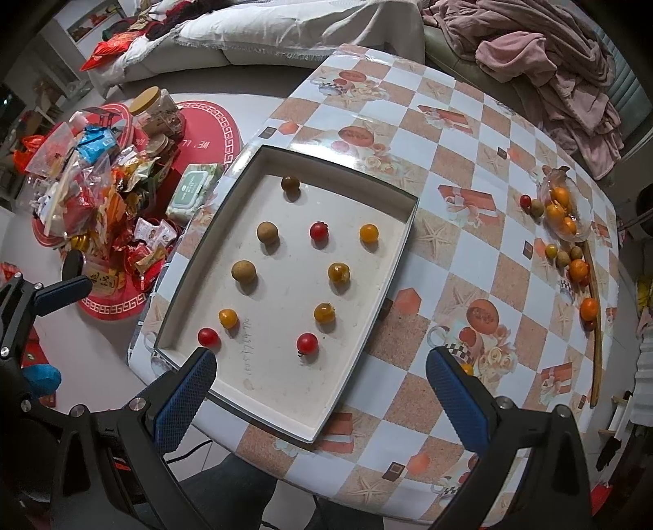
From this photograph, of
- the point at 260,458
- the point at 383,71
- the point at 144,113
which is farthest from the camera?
the point at 144,113

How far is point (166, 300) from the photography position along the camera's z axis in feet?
0.945

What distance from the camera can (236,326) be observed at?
27.2 cm

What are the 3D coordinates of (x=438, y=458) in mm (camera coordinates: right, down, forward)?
(146, 224, 227)

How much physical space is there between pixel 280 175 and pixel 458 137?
29.3 cm

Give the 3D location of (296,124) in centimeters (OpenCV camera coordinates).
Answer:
(-3.6, -23.7, 33.4)

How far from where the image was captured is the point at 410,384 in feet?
0.829

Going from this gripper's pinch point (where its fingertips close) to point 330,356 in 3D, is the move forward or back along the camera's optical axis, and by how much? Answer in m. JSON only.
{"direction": "forward", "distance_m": 0.132}

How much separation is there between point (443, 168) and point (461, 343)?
239 millimetres

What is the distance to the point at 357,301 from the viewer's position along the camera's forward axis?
27.3 centimetres

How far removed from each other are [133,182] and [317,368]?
1.953 ft

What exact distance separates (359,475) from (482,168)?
46.0cm

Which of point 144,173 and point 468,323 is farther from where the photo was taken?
point 144,173

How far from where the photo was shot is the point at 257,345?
26.6cm

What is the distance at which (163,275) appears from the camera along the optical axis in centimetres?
29.9

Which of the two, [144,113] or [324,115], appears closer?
[324,115]

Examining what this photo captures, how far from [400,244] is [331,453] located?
25.5 cm

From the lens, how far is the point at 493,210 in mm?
287

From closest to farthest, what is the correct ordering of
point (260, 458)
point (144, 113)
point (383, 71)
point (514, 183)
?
1. point (260, 458)
2. point (514, 183)
3. point (383, 71)
4. point (144, 113)

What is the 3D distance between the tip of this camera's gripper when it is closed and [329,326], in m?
0.140

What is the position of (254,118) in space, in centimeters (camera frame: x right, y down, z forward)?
(-32.7, -79.4, 103.3)

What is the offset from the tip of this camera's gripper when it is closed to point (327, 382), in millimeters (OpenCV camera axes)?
(6, 77, 127)

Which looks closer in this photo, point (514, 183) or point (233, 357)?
point (233, 357)

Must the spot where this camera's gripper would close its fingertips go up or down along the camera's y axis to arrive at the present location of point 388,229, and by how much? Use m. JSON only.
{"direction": "up", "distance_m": 0.095}

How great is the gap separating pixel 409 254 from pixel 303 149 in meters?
0.204

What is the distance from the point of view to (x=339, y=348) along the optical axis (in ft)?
0.862

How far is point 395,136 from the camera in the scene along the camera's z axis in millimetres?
320
